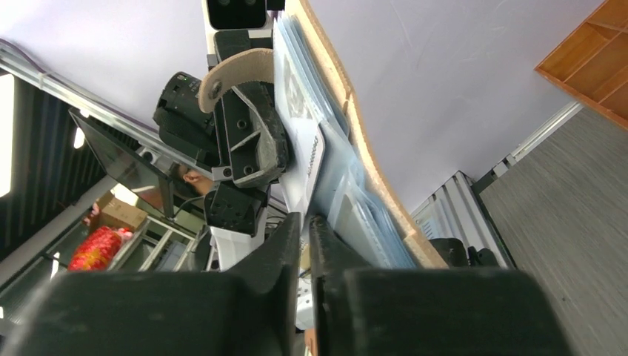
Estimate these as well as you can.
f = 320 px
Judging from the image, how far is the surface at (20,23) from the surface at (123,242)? 3680 mm
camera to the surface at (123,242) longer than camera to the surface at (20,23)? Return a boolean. true
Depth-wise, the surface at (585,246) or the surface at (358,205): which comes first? the surface at (358,205)
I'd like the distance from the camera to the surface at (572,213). 405 mm
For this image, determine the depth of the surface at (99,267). 3349 mm
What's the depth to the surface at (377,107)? 615 mm
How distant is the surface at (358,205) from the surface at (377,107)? 553 mm
